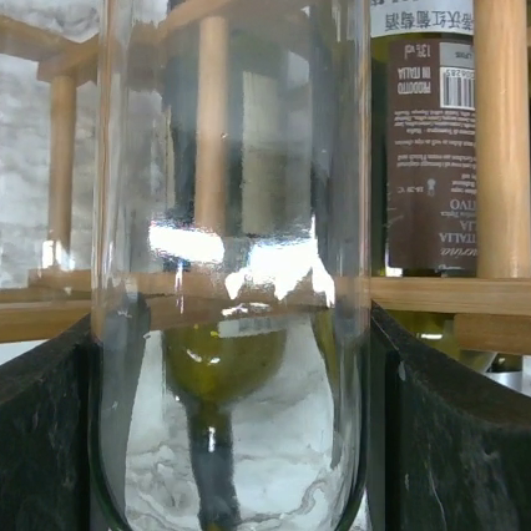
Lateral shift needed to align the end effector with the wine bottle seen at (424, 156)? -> I'd say 5.9 cm to the right.
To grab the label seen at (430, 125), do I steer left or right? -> Easy: right.
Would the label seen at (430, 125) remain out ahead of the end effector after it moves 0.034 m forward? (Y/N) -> Y.
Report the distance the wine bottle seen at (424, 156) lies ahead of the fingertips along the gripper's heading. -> Close to 5.4 cm.
